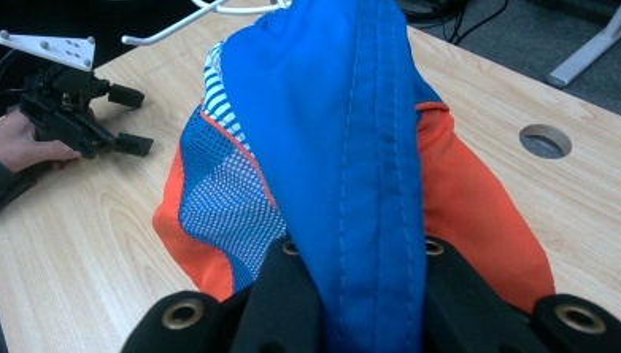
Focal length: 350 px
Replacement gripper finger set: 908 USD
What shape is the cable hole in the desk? Round
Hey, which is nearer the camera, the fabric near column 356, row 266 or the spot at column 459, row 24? the fabric near column 356, row 266
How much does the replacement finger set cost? 908 USD
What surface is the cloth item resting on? It's on a light wood-grain tabletop.
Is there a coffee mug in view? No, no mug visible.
